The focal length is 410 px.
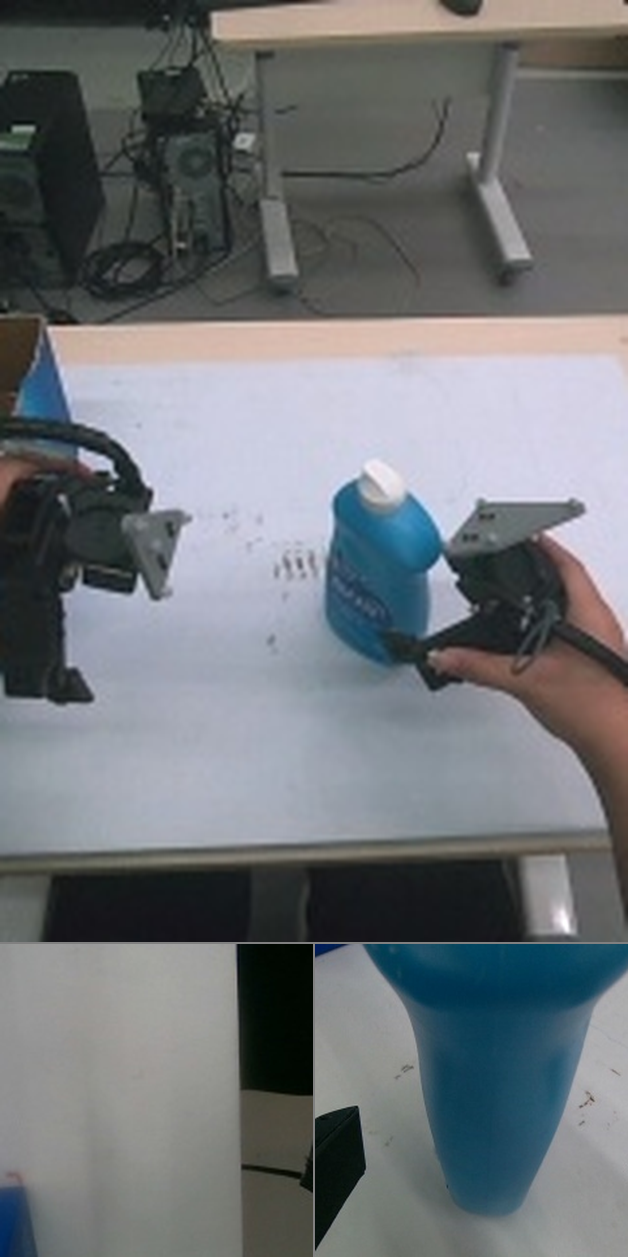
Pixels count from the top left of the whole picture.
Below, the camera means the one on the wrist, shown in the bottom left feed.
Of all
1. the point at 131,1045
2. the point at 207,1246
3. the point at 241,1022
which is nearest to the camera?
the point at 131,1045

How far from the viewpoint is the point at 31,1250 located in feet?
0.836

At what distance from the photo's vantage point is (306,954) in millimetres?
370

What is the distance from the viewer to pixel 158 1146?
269 millimetres

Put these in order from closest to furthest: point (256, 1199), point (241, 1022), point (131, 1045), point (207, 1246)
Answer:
point (131, 1045), point (207, 1246), point (241, 1022), point (256, 1199)

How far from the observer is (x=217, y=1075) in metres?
0.262

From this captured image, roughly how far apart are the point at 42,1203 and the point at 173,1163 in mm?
89

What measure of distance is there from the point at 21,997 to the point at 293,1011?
249 mm

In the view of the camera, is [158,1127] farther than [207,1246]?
No

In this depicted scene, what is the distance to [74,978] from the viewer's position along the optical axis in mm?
230

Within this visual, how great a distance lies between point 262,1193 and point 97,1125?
85.9cm

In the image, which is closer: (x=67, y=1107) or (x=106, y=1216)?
(x=67, y=1107)

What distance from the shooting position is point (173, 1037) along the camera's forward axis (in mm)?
251

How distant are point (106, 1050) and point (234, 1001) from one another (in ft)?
0.258

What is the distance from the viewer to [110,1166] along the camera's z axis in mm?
267

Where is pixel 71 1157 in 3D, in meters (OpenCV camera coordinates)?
(-0.055, 0.036, 0.260)

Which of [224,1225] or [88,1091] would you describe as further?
[224,1225]

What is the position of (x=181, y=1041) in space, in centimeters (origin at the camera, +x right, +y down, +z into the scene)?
(1.3, -3.5, 25.2)

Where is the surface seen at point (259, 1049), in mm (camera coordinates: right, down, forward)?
(91, -48, 405)

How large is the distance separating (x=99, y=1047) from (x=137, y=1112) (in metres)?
0.047

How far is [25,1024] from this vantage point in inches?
9.11

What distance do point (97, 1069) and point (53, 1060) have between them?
0.027 meters

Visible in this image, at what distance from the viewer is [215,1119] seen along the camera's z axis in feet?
0.886
